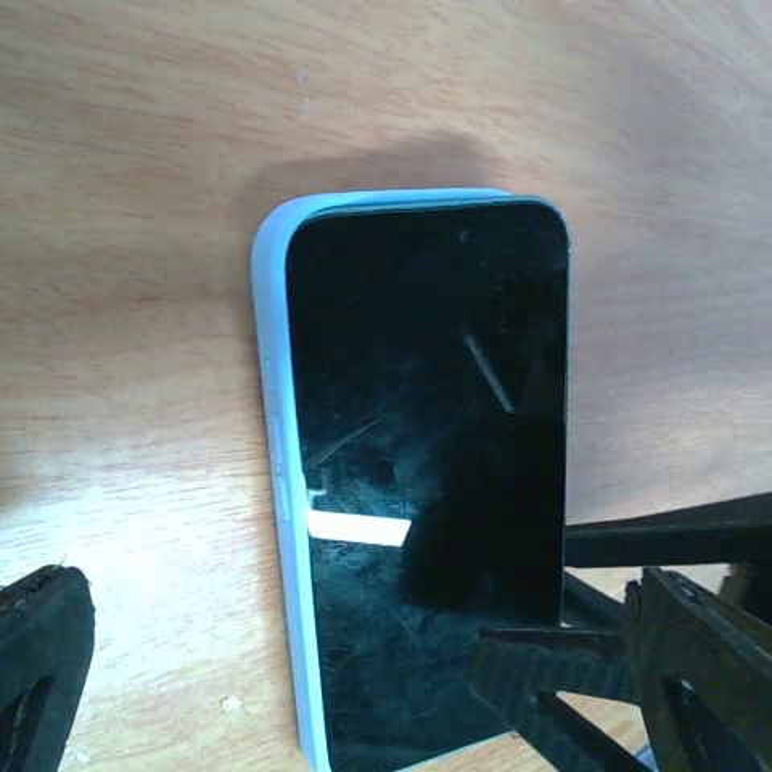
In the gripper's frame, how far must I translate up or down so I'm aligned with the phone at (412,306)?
up by 2.7 cm
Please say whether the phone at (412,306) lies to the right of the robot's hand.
yep
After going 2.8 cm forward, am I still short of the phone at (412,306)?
yep
